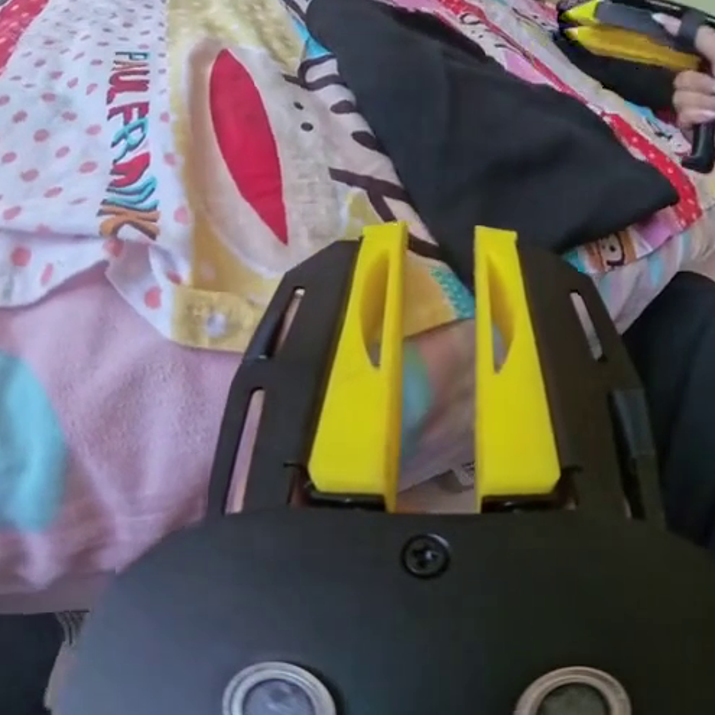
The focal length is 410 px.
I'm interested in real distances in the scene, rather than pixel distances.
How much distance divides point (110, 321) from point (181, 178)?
0.063 meters

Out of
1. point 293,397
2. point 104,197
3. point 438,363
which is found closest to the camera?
point 293,397

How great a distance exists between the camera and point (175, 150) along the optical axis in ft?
0.509

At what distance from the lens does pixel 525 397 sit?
0.075 m

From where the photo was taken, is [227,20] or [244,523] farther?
[227,20]

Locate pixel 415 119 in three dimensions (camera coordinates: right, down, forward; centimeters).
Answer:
(3.1, -13.9, 21.1)

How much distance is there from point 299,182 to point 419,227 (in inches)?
2.55

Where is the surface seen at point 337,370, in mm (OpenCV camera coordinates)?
(-4, 3, 85)

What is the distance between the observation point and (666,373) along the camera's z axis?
0.291 metres

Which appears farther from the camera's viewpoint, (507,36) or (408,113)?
(507,36)

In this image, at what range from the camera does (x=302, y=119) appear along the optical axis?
20.6cm

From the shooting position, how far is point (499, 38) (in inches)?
18.06

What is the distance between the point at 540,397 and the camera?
0.075 m

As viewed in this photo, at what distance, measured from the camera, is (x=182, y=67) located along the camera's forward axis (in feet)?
0.625

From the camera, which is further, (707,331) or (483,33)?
(483,33)

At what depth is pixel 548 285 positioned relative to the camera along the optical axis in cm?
9.2

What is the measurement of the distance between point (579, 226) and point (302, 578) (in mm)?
240

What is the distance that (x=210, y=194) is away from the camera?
159 mm

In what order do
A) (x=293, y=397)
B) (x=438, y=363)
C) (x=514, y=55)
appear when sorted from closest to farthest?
1. (x=293, y=397)
2. (x=438, y=363)
3. (x=514, y=55)

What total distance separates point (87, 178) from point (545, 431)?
19.0 cm

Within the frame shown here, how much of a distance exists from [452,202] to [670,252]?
0.918 feet

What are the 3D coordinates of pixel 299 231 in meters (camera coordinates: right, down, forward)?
(-0.025, -0.051, 0.166)

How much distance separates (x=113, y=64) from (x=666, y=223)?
1.517ft
